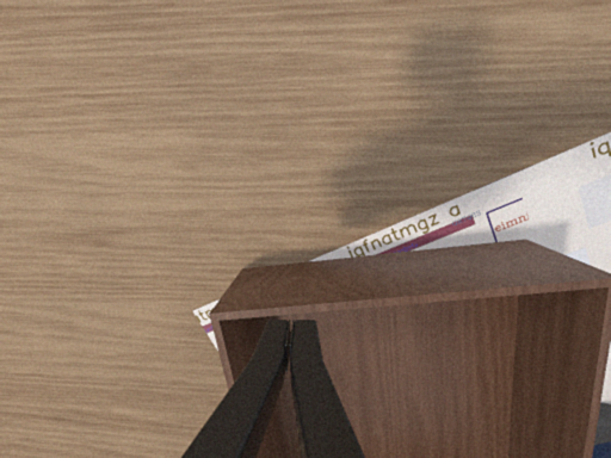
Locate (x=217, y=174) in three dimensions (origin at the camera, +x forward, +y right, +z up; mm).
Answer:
(226, -73, 45)

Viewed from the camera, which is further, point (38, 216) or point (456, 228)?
point (38, 216)

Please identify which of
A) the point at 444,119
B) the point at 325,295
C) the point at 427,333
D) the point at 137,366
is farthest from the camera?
the point at 137,366

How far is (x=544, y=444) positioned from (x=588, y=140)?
0.792 feet

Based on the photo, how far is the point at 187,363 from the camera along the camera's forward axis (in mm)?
277

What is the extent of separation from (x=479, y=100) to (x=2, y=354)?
51.6 centimetres

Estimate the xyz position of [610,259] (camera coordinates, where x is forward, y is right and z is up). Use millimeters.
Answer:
(221, 249, -25)

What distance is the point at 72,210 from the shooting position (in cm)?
24.3

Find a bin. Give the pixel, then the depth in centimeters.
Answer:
[438,351], 25.0 centimeters

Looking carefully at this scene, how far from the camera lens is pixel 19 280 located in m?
0.266

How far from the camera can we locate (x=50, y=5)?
0.202 metres

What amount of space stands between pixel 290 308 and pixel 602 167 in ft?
0.832

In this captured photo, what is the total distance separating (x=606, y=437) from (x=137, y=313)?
446 mm

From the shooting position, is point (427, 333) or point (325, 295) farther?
point (427, 333)

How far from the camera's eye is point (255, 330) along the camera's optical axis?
0.808 feet

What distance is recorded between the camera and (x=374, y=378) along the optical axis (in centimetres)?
26.2

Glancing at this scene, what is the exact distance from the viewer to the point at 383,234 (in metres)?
0.228

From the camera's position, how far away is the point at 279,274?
8.64 inches
